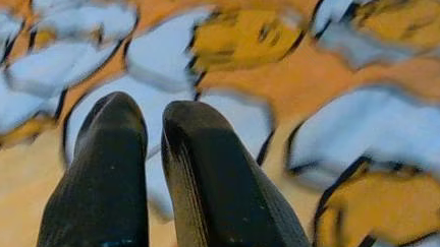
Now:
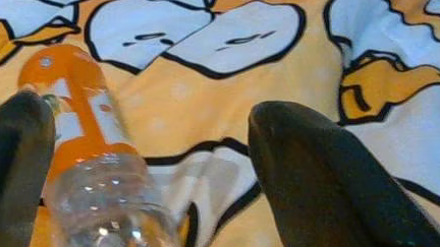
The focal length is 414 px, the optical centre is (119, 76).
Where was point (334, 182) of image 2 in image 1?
on the gripper
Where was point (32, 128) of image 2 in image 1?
on the gripper
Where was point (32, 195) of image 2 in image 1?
on the gripper
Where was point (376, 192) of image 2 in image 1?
on the gripper
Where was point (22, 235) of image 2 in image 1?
on the gripper
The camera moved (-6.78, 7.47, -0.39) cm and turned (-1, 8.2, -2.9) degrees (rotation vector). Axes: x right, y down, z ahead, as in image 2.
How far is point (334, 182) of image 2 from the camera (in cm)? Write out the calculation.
Match in image 1: it moves with the camera, so can't triangulate
Estimated depth: about 6.8 cm
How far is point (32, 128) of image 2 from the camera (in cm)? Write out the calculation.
Match in image 1: it moves with the camera, so can't triangulate
Estimated depth: about 8.3 cm
